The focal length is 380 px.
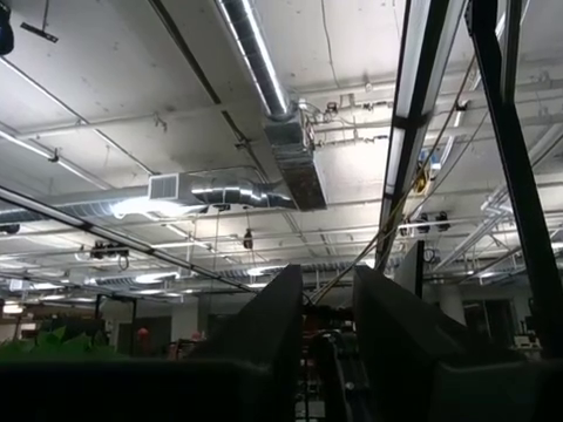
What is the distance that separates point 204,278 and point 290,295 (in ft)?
15.54

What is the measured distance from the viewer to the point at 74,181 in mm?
3183

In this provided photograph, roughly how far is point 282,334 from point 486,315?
15.342 ft

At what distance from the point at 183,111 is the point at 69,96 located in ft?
2.04

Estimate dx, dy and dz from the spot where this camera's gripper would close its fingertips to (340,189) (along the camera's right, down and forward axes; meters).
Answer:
(0.512, -0.211, 3.239)

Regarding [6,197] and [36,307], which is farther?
[36,307]

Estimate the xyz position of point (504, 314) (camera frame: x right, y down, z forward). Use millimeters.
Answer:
(2419, 1124, 3992)

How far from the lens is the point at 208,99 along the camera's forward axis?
2.24 meters

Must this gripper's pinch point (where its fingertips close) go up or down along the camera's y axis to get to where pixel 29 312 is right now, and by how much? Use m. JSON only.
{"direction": "down", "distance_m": 1.217}

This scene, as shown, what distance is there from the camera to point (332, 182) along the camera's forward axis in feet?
10.59

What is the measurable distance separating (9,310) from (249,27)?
4849 mm

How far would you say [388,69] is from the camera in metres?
2.02

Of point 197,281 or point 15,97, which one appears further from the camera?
point 197,281

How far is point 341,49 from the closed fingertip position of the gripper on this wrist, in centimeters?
198.1

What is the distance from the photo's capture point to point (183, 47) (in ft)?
6.07

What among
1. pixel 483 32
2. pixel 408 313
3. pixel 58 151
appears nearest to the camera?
pixel 408 313

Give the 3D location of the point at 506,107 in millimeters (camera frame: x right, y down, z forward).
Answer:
(385, -178, 636)

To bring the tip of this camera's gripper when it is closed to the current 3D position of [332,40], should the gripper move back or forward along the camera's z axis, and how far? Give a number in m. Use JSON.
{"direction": "forward", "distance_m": 1.722}

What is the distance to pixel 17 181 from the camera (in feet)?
10.31

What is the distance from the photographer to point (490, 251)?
415.8 cm

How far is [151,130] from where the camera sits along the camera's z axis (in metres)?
2.53

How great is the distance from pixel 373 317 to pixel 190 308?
4.71 m

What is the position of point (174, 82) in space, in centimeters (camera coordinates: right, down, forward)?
(-58.5, -70.1, 209.6)

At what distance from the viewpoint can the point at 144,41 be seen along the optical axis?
5.938ft

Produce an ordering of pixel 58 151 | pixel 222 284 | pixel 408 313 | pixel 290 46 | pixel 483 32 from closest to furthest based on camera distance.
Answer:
pixel 408 313, pixel 483 32, pixel 290 46, pixel 58 151, pixel 222 284

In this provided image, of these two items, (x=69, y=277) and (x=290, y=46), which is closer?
(x=290, y=46)

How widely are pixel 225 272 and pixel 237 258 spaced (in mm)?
221
